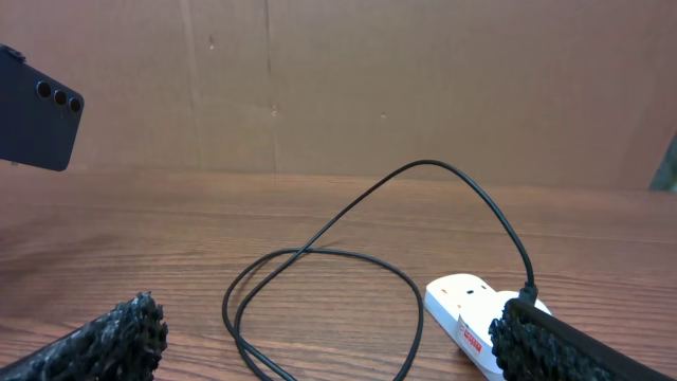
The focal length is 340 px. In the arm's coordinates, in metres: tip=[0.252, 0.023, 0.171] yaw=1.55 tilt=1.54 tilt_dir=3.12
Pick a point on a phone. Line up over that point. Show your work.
Phone: pixel (40, 104)
Going straight down, the gripper lands: below the picture
Error right in the picture ≈ -0.242 m
Error up in the picture ≈ 0.208 m
Picture right, in the arm's axes = (cos(yaw), sin(yaw)) = (cos(1.55), sin(1.55)) = (0.021, 1.000)
Picture up, in the arm's axes = (-sin(yaw), cos(yaw)) = (-1.000, 0.021)
Move = error right × picture right + error up × picture up = -0.242 × (0.021, 1.000) + 0.208 × (-1.000, 0.021) = (-0.213, -0.238) m
New position = tip + move = (0.252, 0.023) + (-0.213, -0.238) = (0.039, -0.215) m
Length of the move = √((-0.213)² + (-0.238)²) = 0.319 m
Lined up before moving (within 0.02 m)? 0.319 ≥ 0.02, so no
